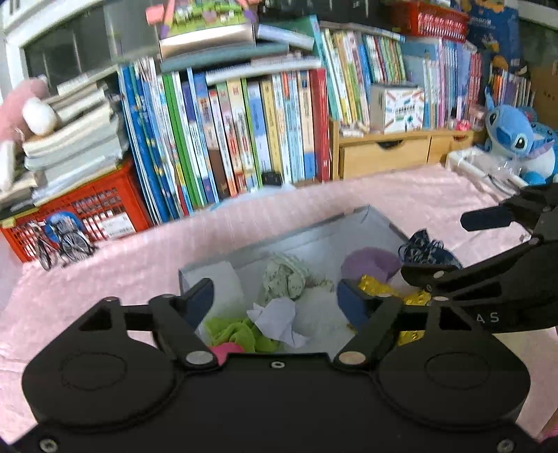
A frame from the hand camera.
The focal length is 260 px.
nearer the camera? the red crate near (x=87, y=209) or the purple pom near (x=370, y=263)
purple pom
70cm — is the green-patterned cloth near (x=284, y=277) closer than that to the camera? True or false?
true
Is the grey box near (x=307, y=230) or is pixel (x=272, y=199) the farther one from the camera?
pixel (x=272, y=199)
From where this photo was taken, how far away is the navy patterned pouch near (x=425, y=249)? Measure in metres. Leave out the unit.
0.250
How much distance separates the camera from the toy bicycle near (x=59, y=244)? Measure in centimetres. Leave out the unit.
36.6
